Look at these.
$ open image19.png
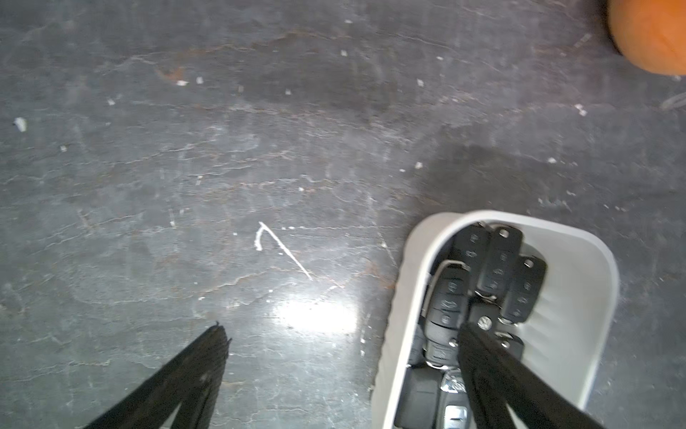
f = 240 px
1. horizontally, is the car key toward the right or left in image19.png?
Right
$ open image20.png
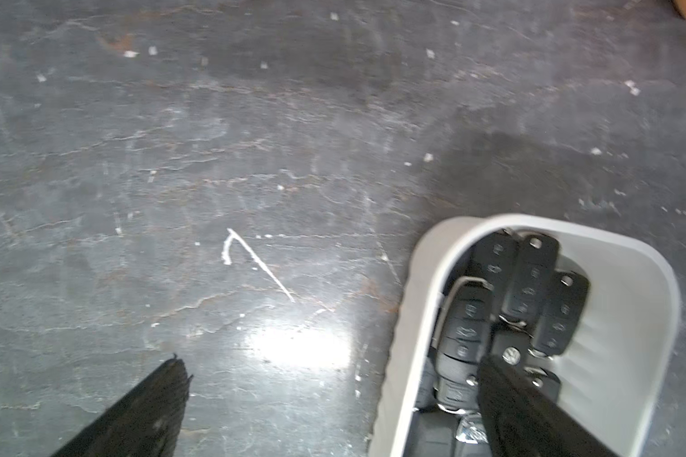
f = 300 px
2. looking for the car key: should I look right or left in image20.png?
Right
